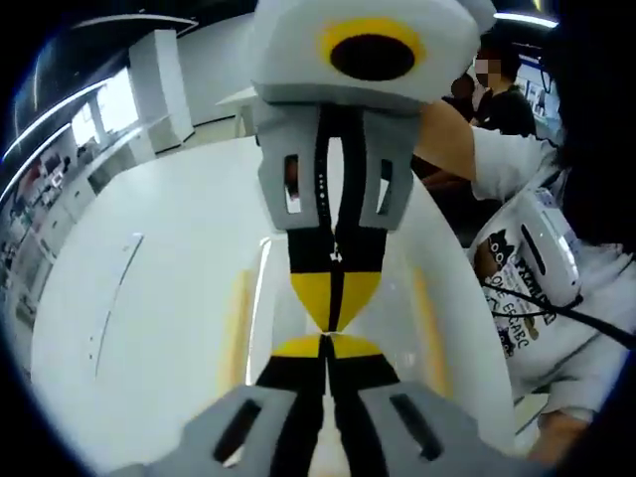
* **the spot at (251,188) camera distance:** 34.6 centimeters
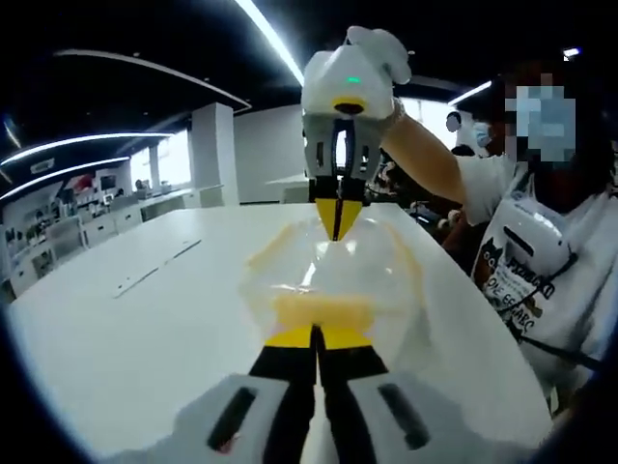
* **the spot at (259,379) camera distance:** 5.4 centimeters
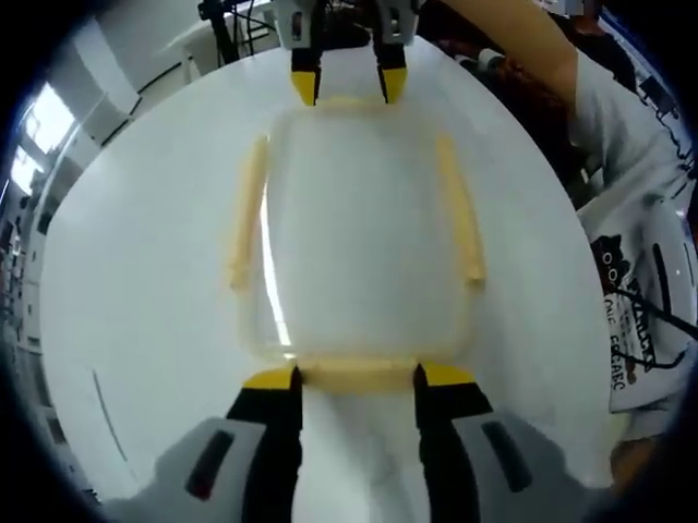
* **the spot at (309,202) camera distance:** 15.0 centimeters
